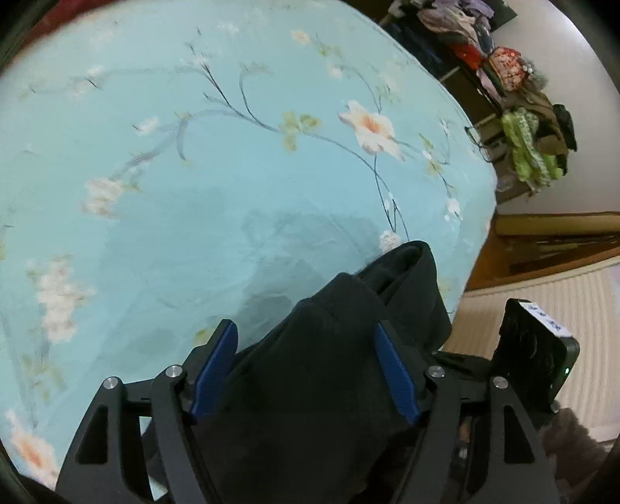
Tell me the distance from the viewpoint to the spot at (432, 96). Measure in inches. 16.1 inches.
Tell me the distance from the viewpoint to the spot at (297, 367). Measure in inches. 5.0 inches.
Tell me the distance from the viewpoint to the spot at (201, 69). Measure in inches. 7.7 inches.
Tell me the distance from the viewpoint to the spot at (386, 243). Measure in inches. 9.1 inches.
Tell me the distance from the viewpoint to the spot at (393, 185). Measure in inches. 10.1 inches.
Tell me the distance from the viewpoint to the spot at (457, 179). Measure in inches. 13.5 inches.
From this vantage point, how far off is the spot at (334, 124) in inches? 9.8 inches.
